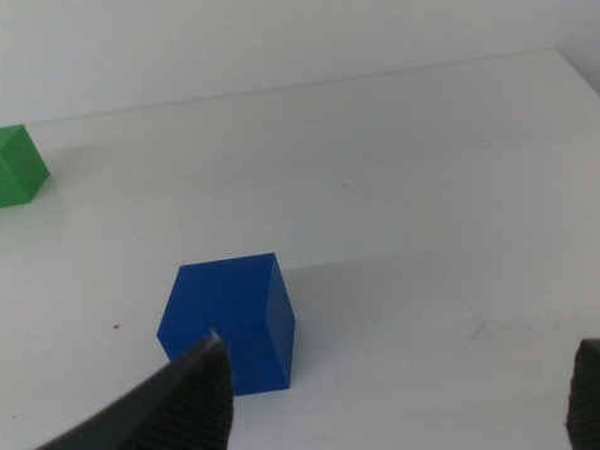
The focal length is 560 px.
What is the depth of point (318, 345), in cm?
30.2
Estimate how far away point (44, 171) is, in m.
0.520
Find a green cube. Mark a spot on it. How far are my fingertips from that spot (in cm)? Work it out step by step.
Where the fingertips would meet: at (399, 380), depth ≈ 11.9 cm
Green cube: at (10, 169), depth ≈ 47.0 cm
Ahead = object depth - fingertip depth = 47.0 - 11.9 = 35.1 cm
Right of the fingertips ≈ -30.0 cm
Down from the fingertips ≈ -8.1 cm
Distance = √(ahead² + right² + down²) = √(35.1² + (-30.0)² + (-8.1)²) = 46.9 cm
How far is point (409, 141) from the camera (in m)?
0.478
